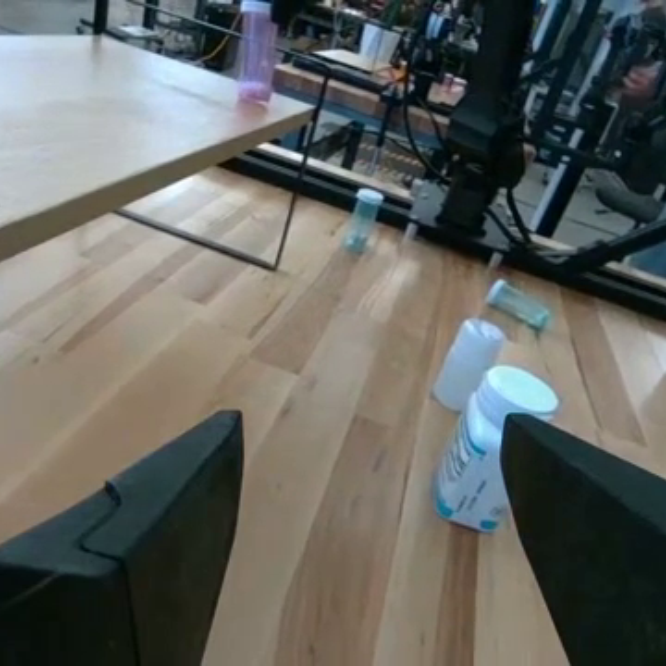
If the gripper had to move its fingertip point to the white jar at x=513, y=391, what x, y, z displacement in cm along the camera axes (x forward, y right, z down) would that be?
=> 19.7, 8.4, 0.8
